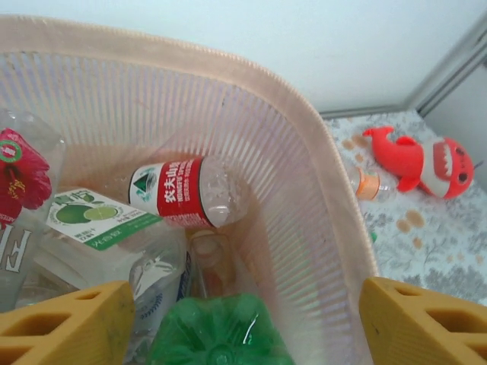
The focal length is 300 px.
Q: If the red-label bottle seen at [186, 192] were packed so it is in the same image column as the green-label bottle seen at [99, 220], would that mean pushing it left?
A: Yes.
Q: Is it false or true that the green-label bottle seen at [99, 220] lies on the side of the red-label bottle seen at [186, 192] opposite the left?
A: False.
